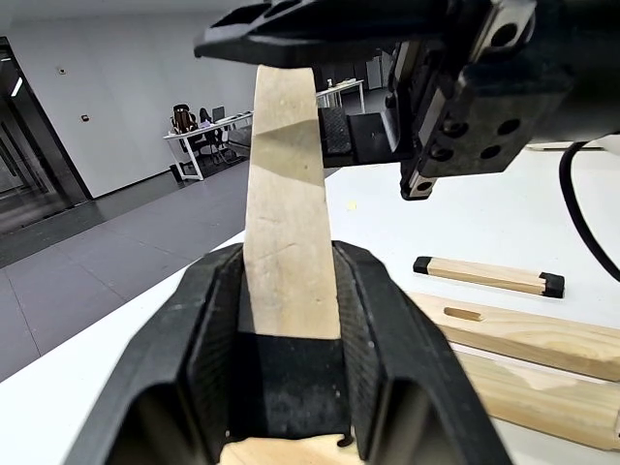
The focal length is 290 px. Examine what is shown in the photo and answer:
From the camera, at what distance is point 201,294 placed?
6.8 centimetres

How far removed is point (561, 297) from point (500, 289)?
0.049m

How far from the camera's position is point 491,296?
0.304m

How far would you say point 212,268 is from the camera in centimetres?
7.6

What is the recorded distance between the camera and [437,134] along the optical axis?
10.0 cm

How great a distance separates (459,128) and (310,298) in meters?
0.073

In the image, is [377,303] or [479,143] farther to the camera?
[479,143]

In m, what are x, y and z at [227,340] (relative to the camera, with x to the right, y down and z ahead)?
(-0.020, 0.024, 0.072)

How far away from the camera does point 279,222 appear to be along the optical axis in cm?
9.7

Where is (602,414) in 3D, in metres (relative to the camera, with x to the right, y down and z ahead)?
(0.192, 0.112, 0.187)

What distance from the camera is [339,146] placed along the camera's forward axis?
14.3 centimetres

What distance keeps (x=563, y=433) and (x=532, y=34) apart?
22.6 centimetres

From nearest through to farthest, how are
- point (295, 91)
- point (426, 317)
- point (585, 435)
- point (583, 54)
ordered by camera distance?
point (426, 317) < point (583, 54) < point (295, 91) < point (585, 435)

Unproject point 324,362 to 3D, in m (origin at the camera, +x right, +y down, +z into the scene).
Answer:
(0.004, 0.031, 0.077)

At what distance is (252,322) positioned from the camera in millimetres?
82

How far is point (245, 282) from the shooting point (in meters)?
0.087

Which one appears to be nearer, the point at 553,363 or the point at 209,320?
the point at 209,320

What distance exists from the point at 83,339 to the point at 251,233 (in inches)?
18.61

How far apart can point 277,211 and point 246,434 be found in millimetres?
63

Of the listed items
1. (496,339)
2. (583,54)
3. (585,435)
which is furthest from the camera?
(496,339)

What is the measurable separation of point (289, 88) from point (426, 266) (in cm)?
30.8

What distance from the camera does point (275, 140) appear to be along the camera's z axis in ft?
0.372
